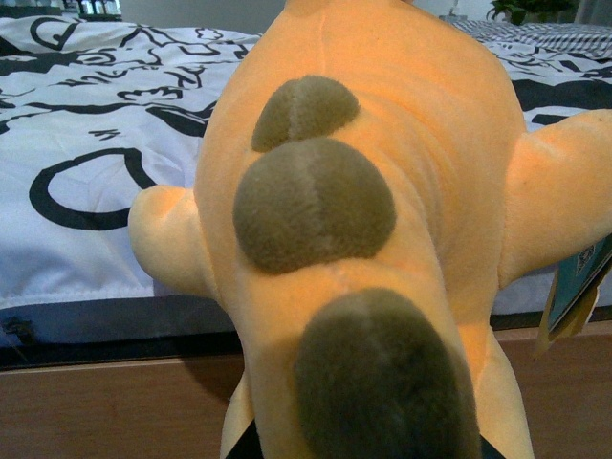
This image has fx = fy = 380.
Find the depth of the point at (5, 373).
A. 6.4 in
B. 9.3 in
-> B.
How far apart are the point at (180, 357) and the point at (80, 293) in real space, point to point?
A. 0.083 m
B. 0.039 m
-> A.
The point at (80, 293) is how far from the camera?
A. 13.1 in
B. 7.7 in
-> B.
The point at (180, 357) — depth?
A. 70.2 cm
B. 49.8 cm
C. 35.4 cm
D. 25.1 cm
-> D.
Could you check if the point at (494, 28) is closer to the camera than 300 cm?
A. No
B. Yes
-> B.
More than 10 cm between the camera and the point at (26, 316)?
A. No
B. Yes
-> B.
